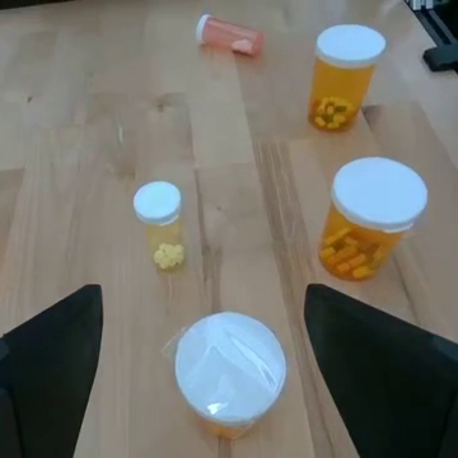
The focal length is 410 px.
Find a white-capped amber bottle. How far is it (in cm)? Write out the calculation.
Pixel: (350, 45)
Edges: (314, 66), (368, 88)
Span in the image = sqrt((368 - 314)^2 + (88 - 66)^2) = 58 px
Actual span: about 4.2 cm
Depth = focal length * actual span / span in the image = 410 * 4.2 / 58 = 29.7 cm
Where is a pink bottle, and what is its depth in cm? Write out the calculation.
Pixel: (220, 33)
Edges: (196, 27), (262, 42)
Span in the image = sqrt((262 - 196)^2 + (42 - 27)^2) = 68 px
Actual span: about 6.5 cm
Depth = focal length * actual span / span in the image = 410 * 6.5 / 68 = 39.2 cm
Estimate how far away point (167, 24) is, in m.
0.44
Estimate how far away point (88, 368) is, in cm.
9.3
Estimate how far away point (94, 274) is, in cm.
27.4
